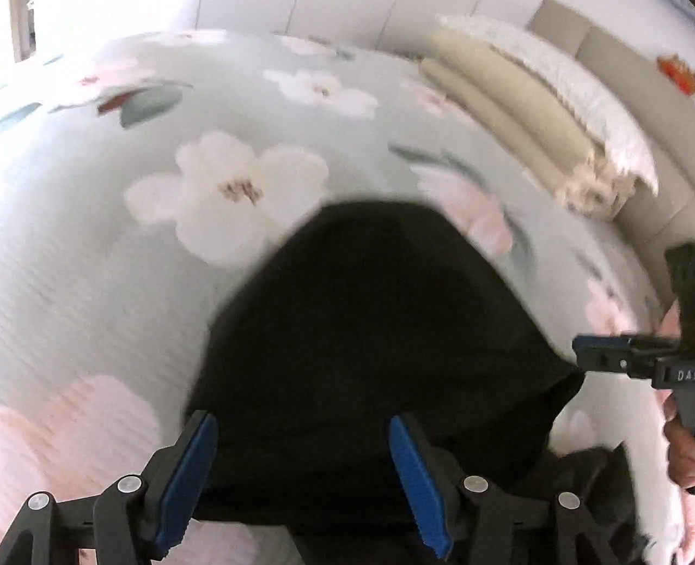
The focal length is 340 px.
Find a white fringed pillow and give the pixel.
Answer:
(585, 103)

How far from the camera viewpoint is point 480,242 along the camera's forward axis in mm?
382

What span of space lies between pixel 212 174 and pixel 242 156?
0.146 ft

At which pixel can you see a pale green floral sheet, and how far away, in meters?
(95, 283), 0.180 meters

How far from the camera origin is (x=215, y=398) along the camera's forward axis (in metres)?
0.158

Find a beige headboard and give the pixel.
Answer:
[667, 137]

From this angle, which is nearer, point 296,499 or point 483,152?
point 296,499

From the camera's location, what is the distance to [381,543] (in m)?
0.145

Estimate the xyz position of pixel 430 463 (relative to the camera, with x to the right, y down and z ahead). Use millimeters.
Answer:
(25, 49, 81)

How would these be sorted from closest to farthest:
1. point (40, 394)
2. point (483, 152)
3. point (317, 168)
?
point (40, 394) → point (317, 168) → point (483, 152)

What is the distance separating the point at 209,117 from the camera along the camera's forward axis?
0.340 m

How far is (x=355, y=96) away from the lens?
1.734ft

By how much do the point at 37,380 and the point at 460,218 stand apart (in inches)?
17.35

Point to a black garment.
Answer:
[368, 337]

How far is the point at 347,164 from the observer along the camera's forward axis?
36.7 cm

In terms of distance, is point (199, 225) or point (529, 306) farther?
point (529, 306)

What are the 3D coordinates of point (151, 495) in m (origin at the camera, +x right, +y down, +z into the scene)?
(-0.045, 0.048, 0.055)

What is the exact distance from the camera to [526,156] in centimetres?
66.7

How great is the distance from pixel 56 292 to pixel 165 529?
20.2 centimetres

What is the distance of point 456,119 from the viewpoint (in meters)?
0.683

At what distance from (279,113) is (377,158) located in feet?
0.465
